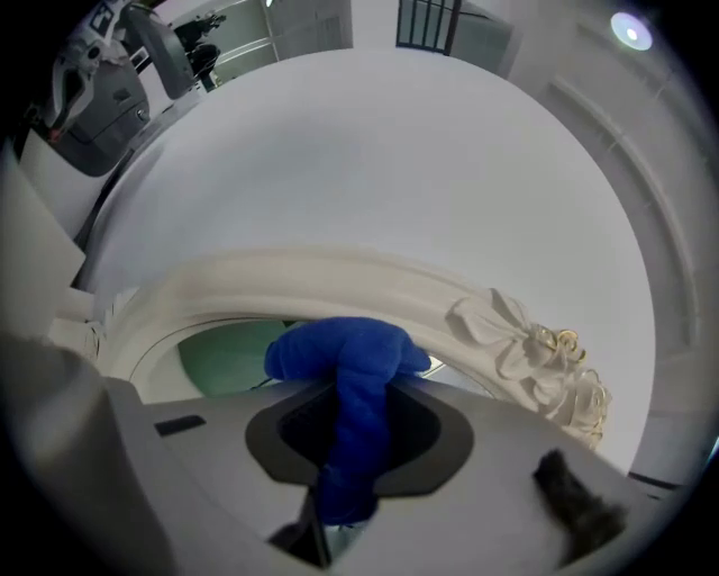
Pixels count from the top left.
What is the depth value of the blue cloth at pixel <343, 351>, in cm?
7.0

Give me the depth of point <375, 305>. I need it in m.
0.090

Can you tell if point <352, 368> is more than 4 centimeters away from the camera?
Yes

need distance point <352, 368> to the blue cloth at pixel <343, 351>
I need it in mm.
8

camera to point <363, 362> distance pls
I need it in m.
0.066

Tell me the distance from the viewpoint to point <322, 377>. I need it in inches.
2.8

